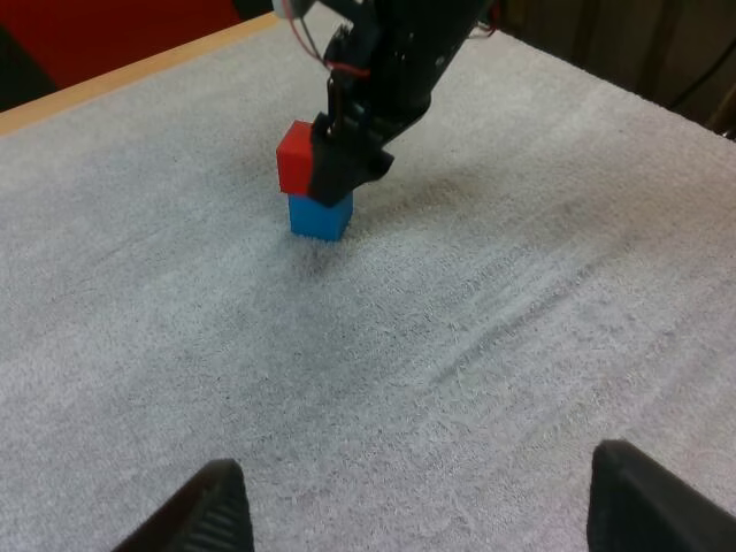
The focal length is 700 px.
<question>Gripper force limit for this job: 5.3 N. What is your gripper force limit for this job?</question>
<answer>5.3 N</answer>
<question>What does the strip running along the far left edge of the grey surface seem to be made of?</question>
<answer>It seems to be made of light-coloured wood.</answer>
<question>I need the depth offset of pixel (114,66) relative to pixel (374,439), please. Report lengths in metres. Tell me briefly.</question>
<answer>Relative to pixel (374,439), pixel (114,66) is further back by 0.611 m.</answer>
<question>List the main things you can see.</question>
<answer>Red cube, blue cube, black robot gripper, grey textured surface, wooden edge, dark fingertips</answer>
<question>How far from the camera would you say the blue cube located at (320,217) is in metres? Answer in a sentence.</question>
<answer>From where the picture was taken, the blue cube located at (320,217) is about 0.529 m away.</answer>
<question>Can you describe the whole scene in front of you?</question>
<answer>A black robot gripper reaches down from the top of the view and is at a red cube, which sits on or just above a blue cube. The cubes are on a grey, textured surface with a pale wooden edge at the upper left. Two dark tips, likely your own gripper's fingers, show at the bottom corners.</answer>
